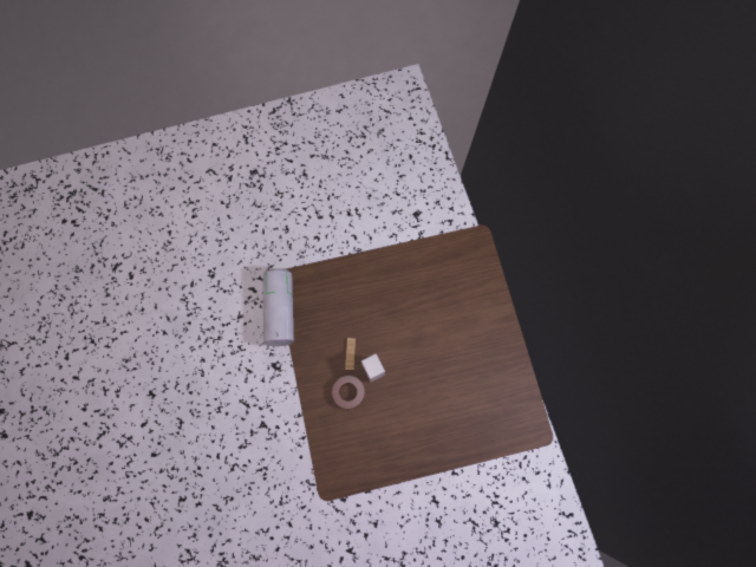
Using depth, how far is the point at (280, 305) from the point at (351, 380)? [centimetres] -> approx. 18.3 cm
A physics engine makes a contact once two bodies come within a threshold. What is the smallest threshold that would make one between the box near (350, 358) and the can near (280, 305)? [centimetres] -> approx. 9.5 cm
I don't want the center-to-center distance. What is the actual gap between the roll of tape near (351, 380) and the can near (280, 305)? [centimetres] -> approx. 10.4 cm
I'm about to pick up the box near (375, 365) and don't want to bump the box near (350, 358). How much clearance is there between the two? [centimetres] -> approx. 1.5 cm
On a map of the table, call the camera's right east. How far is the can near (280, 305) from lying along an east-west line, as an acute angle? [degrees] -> approx. 86 degrees
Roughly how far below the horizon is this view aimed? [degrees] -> approx. 75 degrees
